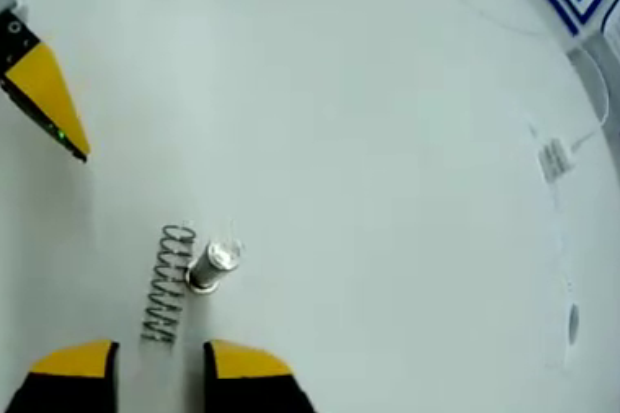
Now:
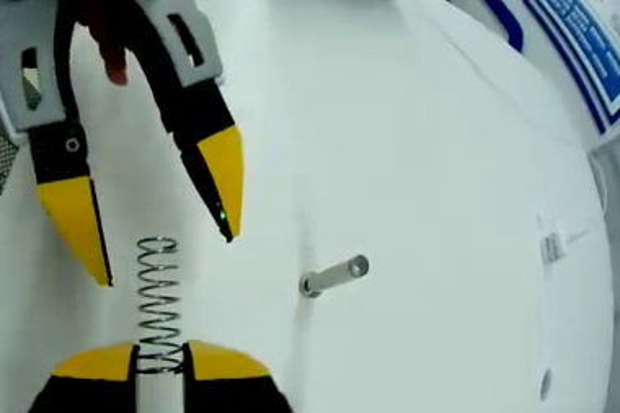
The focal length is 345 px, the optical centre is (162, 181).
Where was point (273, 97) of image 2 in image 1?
[140, 42]
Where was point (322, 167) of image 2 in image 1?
[210, 113]
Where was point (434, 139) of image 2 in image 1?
[378, 52]
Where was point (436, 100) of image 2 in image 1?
[374, 8]
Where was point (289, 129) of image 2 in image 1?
[161, 76]
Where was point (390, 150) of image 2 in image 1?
[314, 74]
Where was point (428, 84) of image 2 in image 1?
out of view
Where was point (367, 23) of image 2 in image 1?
out of view
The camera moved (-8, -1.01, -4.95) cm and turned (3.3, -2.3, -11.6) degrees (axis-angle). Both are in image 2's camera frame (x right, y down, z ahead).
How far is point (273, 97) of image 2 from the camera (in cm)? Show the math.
In image 1: (140, 42)
Lens distortion: too large to triangulate
Depth ≈ 26.9 cm
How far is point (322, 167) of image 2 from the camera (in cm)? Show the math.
In image 1: (210, 113)
Lens distortion: too large to triangulate
Depth ≈ 24.1 cm
